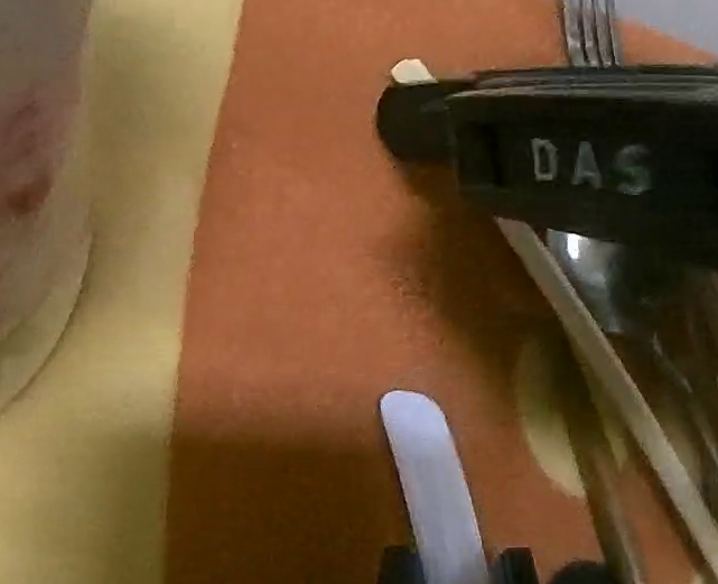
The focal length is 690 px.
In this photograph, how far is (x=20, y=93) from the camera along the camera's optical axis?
7.2 centimetres

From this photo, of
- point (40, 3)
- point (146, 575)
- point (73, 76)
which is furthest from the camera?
point (146, 575)

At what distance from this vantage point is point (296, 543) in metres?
0.128

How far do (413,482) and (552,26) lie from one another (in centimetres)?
16.4

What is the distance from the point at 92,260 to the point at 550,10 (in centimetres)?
17.1

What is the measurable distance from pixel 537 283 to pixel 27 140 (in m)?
0.122

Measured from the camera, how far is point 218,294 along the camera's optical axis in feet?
0.489

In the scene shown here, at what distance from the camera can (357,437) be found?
0.140m

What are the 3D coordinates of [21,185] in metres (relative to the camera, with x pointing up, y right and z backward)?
(0.016, -0.046, -0.086)

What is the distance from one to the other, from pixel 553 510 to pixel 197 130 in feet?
0.408

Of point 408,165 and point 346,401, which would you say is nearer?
point 346,401

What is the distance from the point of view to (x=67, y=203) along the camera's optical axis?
0.111m

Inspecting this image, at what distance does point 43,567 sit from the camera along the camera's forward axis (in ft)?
0.380

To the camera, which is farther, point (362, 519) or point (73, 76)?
point (362, 519)

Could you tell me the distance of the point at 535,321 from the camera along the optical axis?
162mm

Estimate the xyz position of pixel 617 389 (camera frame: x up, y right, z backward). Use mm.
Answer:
(-22, 60, -152)

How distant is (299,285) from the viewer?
15.4 cm

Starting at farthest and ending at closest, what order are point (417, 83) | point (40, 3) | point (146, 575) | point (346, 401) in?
1. point (417, 83)
2. point (346, 401)
3. point (146, 575)
4. point (40, 3)

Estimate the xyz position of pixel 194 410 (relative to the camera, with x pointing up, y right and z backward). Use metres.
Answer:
(-0.023, -0.034, -0.136)

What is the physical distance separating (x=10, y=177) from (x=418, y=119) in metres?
0.103

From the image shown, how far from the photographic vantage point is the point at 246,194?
16.2cm

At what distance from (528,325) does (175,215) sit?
0.285ft

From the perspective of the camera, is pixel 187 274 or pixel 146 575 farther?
pixel 187 274
